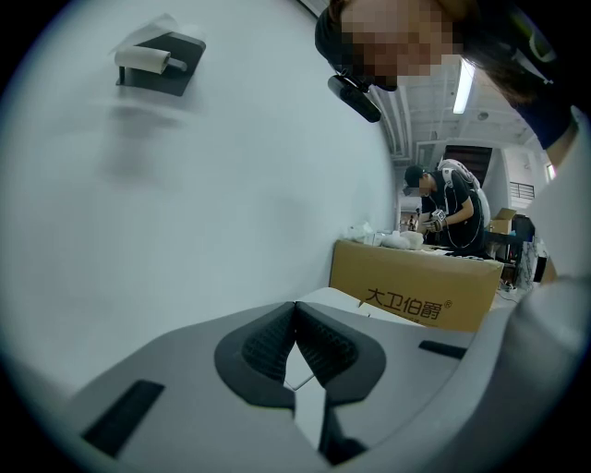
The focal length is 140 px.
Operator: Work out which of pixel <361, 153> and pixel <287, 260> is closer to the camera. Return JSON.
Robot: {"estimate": "pixel <287, 260>"}
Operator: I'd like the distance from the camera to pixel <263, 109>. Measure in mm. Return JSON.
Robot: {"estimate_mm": 369}
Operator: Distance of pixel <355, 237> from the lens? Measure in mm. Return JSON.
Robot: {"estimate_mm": 781}
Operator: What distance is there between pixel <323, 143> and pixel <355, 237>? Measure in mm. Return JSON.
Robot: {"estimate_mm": 547}
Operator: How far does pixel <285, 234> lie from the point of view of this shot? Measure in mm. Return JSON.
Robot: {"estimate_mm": 502}
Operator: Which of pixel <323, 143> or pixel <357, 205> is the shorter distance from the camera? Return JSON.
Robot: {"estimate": "pixel <323, 143>"}
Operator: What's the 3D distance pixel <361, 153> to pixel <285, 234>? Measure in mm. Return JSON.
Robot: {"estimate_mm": 1096}
